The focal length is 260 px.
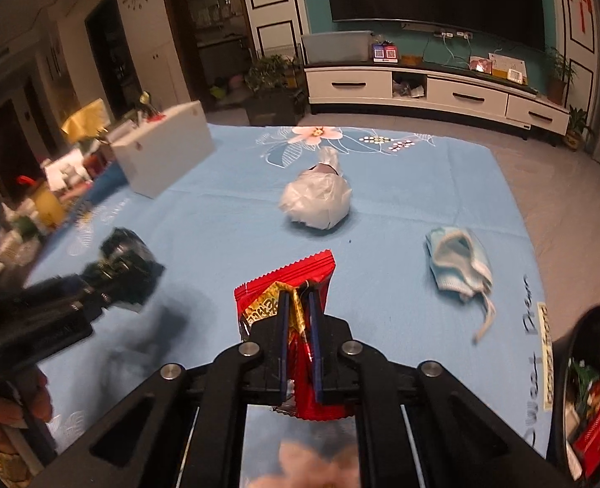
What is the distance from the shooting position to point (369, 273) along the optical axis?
0.243m

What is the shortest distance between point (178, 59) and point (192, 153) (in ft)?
8.275

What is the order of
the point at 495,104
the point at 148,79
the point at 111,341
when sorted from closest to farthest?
the point at 111,341 < the point at 495,104 < the point at 148,79

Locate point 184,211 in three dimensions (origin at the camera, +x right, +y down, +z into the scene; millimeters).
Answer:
(-178, -50, 369)

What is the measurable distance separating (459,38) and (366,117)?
3.327 ft

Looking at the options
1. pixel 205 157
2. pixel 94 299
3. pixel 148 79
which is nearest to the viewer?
pixel 94 299

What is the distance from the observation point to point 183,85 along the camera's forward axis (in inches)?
86.83

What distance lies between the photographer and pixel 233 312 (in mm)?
236

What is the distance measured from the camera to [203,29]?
270.2cm

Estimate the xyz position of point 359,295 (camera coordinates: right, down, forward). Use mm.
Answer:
(54, 47, 229)

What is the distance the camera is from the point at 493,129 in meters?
1.318

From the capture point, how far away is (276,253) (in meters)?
0.280

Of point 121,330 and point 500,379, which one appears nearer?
point 500,379

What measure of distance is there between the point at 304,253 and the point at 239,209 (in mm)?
127

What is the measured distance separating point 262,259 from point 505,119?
1.928 metres

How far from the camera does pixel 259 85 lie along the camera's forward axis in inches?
69.28

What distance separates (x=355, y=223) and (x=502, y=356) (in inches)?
8.47

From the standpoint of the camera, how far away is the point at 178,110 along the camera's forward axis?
0.410 m

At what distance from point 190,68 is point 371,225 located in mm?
2927

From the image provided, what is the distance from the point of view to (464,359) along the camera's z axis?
6.48 inches

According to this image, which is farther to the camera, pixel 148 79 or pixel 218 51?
pixel 218 51

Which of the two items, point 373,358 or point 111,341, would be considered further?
point 111,341

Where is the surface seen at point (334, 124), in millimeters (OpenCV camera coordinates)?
(231, -784, 1566)
